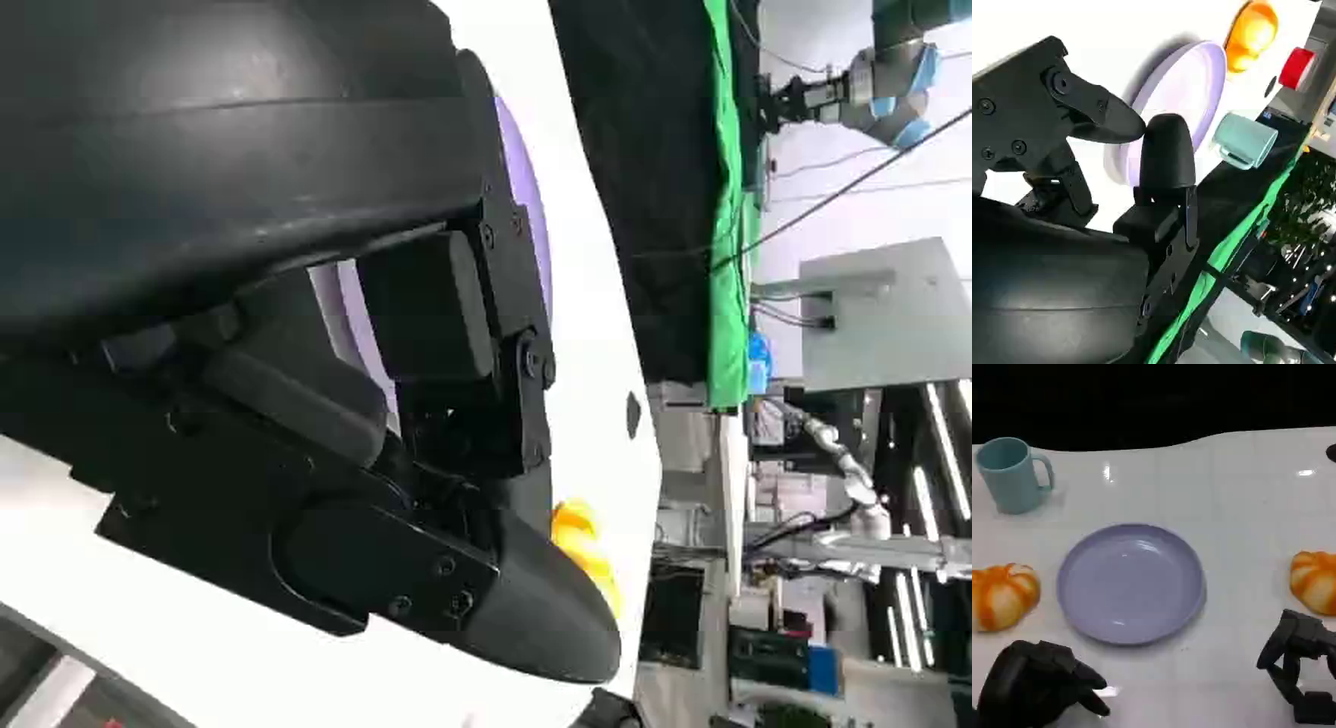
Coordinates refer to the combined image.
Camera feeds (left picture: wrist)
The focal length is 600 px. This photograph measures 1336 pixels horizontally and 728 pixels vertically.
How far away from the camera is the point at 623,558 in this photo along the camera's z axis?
62.6 centimetres

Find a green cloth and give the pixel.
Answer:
[734, 182]

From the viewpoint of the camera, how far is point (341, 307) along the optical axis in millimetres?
220

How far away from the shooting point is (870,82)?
3.345 ft
